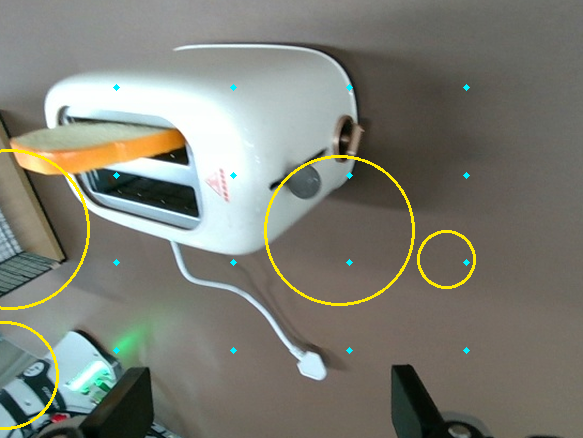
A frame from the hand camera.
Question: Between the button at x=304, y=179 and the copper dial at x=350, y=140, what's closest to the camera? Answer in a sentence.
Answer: The nearer to the camera, of the button at x=304, y=179 and the copper dial at x=350, y=140, is the button.

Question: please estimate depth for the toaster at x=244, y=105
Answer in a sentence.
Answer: In this image, the depth of the toaster at x=244, y=105 is roughly 10.2 in.

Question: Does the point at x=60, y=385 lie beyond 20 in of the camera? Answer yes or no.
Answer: Yes

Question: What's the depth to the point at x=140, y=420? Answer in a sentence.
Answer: In this image, the depth of the point at x=140, y=420 is roughly 5.2 in.

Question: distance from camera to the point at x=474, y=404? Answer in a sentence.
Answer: The point at x=474, y=404 appears at a camera distance of 17.9 in.

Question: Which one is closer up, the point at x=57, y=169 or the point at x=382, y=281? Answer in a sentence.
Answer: Of the point at x=57, y=169 and the point at x=382, y=281, nearest the camera position is the point at x=57, y=169.

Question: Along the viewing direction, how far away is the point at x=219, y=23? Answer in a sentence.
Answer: From the viewpoint of this photo, the point at x=219, y=23 is 16.2 in away.

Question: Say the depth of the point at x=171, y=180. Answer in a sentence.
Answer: Measured from the camera, the point at x=171, y=180 is 12.0 in away.

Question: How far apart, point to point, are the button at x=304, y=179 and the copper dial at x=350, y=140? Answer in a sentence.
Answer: The Euclidean distance from the button at x=304, y=179 to the copper dial at x=350, y=140 measures 3.5 in.

